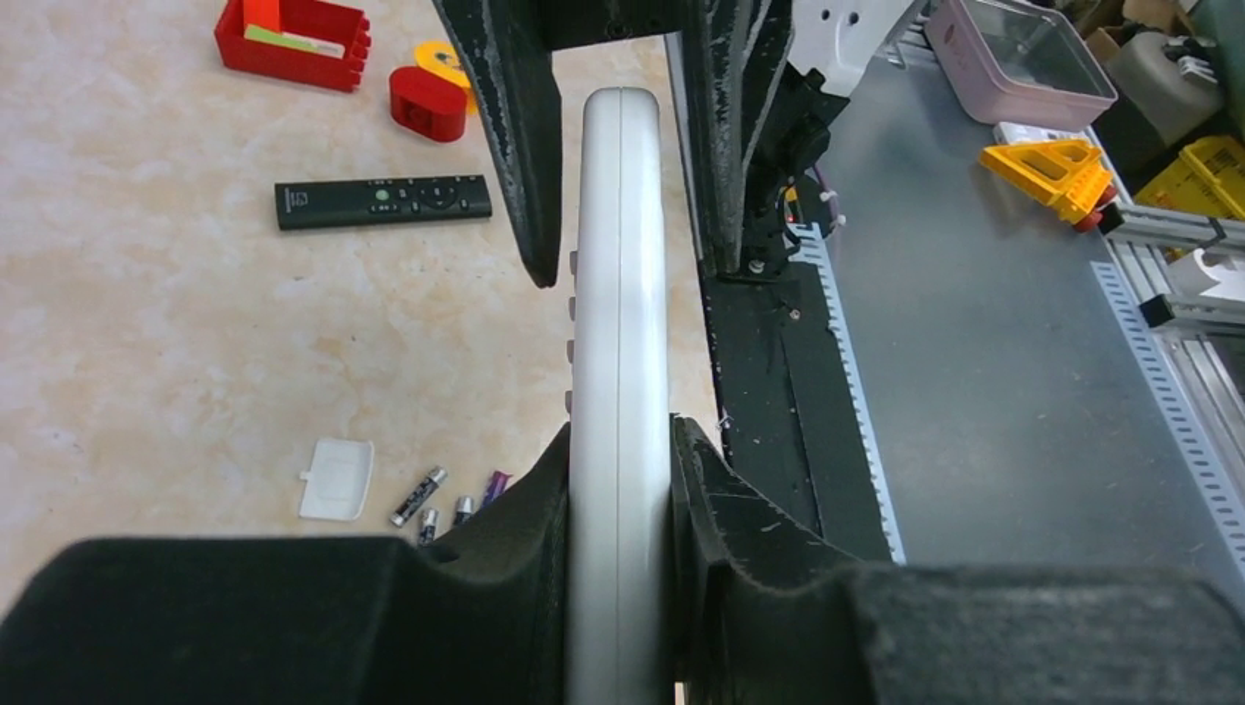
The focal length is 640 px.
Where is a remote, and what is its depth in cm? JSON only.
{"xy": [317, 204], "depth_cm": 45.3}
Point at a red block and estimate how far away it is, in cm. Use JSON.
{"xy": [426, 99], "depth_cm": 50.4}
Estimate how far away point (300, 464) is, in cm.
38.3
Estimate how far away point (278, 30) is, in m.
0.509
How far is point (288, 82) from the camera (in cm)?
51.3
